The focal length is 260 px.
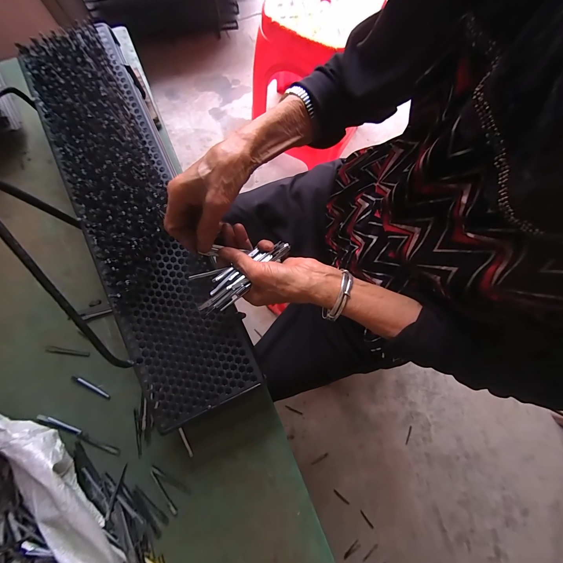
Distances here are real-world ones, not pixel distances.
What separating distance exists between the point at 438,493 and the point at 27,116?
4.777 ft

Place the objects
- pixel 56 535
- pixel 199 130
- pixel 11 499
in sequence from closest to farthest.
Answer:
1. pixel 56 535
2. pixel 11 499
3. pixel 199 130

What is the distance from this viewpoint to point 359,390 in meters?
0.954

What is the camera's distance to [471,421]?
96.1cm

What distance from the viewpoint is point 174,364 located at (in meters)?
0.335

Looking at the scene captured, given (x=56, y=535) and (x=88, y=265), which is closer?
(x=56, y=535)

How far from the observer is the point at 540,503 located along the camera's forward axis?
94.7 cm

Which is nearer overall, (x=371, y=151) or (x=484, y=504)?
(x=371, y=151)

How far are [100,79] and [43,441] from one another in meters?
0.492

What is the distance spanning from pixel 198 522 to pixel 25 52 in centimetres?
71.6

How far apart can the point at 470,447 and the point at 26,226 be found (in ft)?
4.650

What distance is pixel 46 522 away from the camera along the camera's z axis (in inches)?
11.83

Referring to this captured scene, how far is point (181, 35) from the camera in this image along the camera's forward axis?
1.171m

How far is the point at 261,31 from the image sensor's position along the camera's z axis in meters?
0.734

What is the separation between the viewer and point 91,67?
0.373m

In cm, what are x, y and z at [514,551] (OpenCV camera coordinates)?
(80.9, 93.8, 90.4)

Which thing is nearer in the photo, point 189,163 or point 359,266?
point 359,266

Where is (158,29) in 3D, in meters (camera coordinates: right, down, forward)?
(-0.532, -1.088, 1.123)

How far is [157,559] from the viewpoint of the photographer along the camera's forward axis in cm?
34.6

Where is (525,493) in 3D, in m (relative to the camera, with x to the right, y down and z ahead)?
(0.879, 0.765, 0.938)

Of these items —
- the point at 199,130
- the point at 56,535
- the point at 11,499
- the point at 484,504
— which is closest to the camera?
the point at 56,535

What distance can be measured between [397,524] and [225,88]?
1.899 metres

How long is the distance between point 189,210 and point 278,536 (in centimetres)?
45.3
